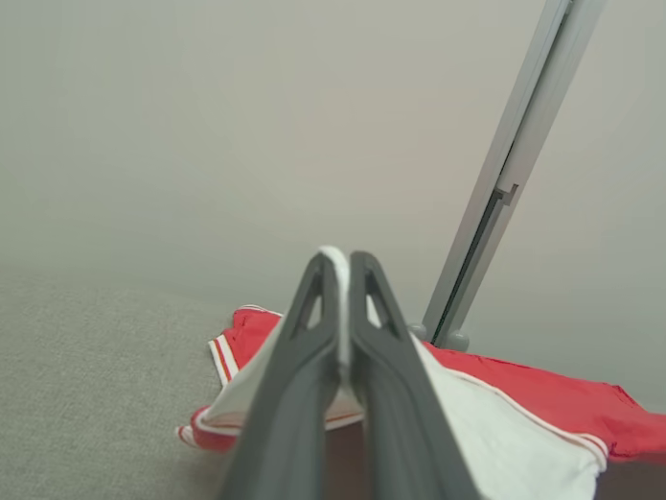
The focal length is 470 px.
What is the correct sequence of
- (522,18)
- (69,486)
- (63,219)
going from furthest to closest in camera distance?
(63,219) > (522,18) > (69,486)

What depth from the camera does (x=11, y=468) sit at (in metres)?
0.252

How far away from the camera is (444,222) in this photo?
0.709 m

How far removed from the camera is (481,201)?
696 millimetres

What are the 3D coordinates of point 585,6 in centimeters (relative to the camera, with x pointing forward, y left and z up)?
(58.9, -33.4, 32.3)

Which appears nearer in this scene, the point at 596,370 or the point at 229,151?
the point at 229,151

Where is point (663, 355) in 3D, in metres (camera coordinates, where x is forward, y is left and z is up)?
(0.804, -0.588, -0.188)

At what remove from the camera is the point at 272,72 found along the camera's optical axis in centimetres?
62.5

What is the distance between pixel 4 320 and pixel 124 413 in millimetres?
142

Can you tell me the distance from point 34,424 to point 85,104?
0.500 m

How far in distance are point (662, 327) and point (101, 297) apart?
85.9 cm

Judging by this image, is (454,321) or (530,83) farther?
(454,321)

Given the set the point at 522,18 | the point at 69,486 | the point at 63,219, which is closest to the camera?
the point at 69,486

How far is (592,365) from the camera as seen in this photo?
815 millimetres

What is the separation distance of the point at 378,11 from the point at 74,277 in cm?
47.3

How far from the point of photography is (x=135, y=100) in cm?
64.1

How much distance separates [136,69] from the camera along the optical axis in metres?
0.626

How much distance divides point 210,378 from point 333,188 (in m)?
0.393

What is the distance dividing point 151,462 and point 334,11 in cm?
54.7

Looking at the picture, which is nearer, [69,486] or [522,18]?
[69,486]

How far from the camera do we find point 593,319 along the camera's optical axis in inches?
30.69

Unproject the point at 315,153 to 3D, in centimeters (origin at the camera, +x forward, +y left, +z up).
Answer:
(66.8, 2.4, 13.9)

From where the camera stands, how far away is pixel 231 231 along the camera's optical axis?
0.717 metres
